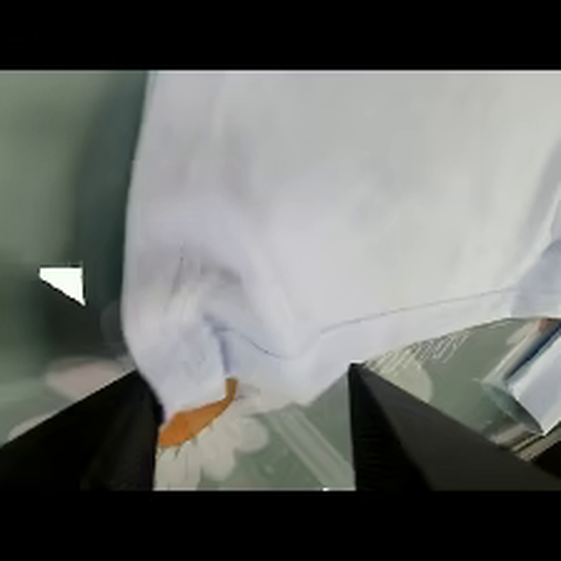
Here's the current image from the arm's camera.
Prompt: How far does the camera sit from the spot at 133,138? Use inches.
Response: ~5.2 inches

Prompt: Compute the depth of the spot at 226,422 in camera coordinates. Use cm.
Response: ~22.1 centimeters

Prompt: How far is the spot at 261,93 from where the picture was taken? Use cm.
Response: ~14.4 centimeters

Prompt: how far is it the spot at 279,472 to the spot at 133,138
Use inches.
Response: ~7.3 inches

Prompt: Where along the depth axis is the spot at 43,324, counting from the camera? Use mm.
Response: ~146 millimeters

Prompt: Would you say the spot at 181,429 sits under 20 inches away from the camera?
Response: yes

